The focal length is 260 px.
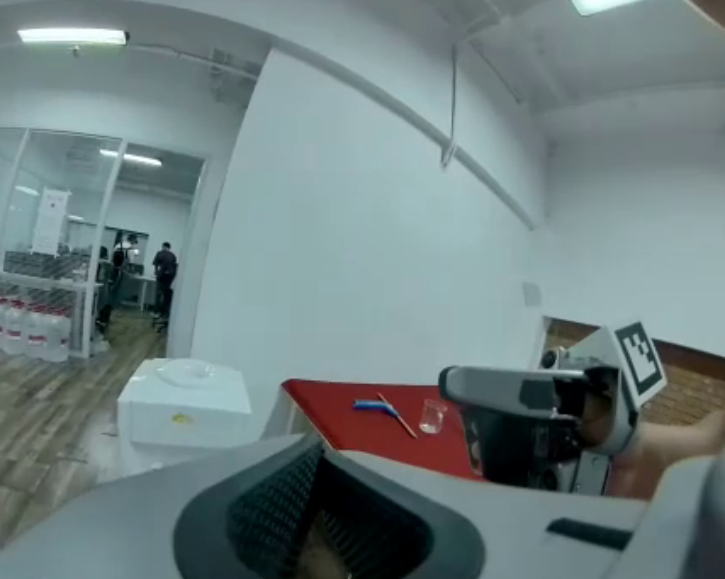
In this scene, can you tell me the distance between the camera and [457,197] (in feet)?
4.996

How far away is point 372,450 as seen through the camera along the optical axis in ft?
2.029

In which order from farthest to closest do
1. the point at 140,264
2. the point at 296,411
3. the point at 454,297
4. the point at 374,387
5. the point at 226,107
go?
the point at 140,264 → the point at 226,107 → the point at 454,297 → the point at 374,387 → the point at 296,411

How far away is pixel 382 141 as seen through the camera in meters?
1.195

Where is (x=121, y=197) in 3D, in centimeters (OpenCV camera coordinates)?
(-496.3, -218.3, 392.3)

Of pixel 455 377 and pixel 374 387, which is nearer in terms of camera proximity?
pixel 455 377

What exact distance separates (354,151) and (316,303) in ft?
2.300

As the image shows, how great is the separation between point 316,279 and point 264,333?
1.021 feet

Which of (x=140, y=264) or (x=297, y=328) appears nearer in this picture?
(x=297, y=328)

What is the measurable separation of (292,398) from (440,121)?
163.8cm

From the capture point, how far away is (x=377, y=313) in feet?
4.051

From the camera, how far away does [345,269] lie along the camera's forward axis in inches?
44.09

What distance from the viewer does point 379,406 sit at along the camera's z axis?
91.0cm

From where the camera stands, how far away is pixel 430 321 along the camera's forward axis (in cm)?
145.2

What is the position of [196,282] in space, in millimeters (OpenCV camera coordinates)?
(-1759, -118, 2372)

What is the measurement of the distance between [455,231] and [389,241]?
52.4 centimetres

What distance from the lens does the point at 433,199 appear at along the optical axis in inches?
55.22

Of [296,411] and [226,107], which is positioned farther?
[226,107]

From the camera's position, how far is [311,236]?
3.356 ft

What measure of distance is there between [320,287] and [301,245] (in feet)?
0.630

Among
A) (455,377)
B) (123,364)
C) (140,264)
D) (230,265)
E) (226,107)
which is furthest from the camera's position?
(140,264)

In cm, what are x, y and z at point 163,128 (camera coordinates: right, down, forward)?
(-200.2, -181.8, 203.4)

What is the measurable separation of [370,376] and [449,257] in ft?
2.695
